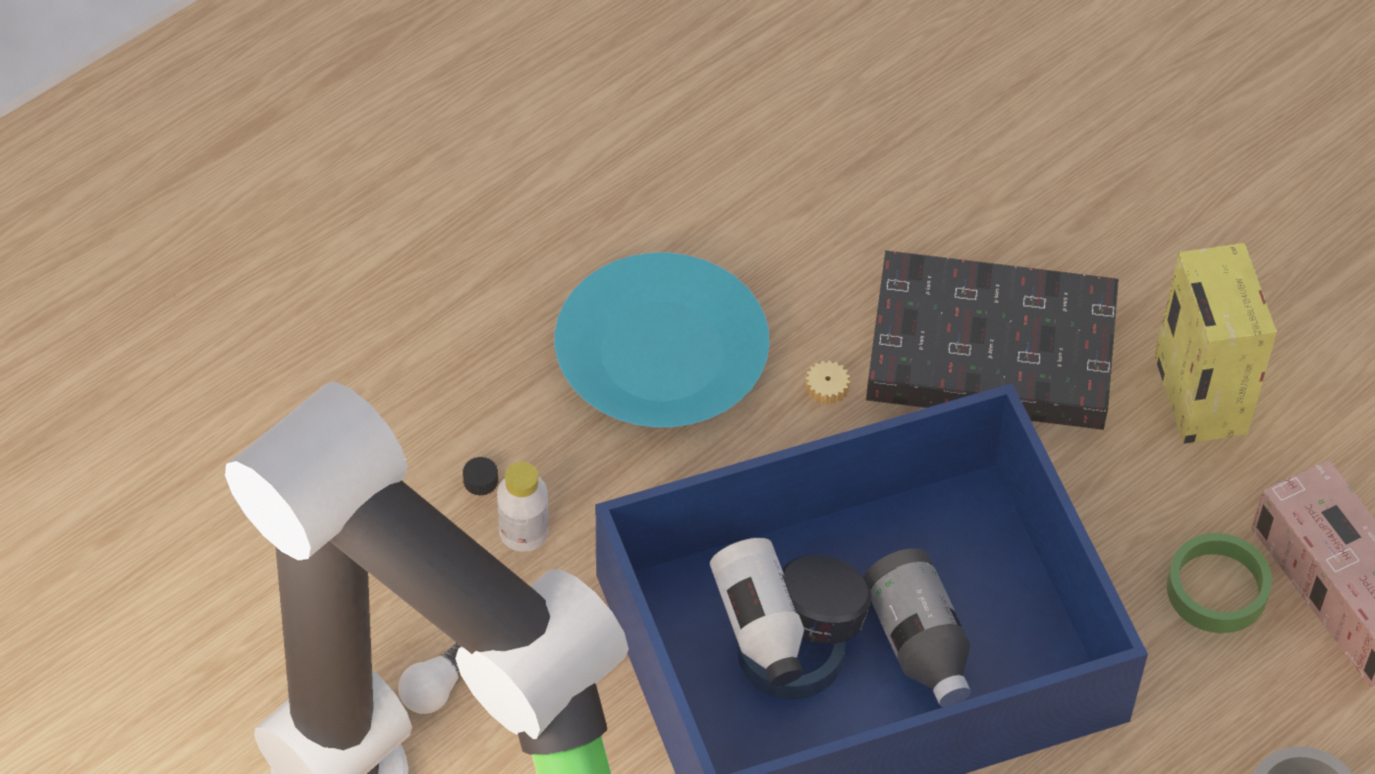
The distance between the lens and the bulb at <429, 682> is 286 centimeters.
The distance between the lens and the gear at <827, 382> is 308 centimeters.
The distance between the lens and the spot at pixel <1243, 427> is 306 centimeters.
The distance between the lens and the spot at pixel <1217, 527> is 301 centimeters.
The distance between the lens and the bottle at <760, 607> is 283 centimeters.
The distance between the lens and the spot at pixel <457, 613> is 244 centimeters.
The segment joining the gear at <827, 382> and the bottle at <760, 607> has a length of 33 centimeters.
The spot at pixel <9, 767> has a depth from the camera of 285 centimeters.
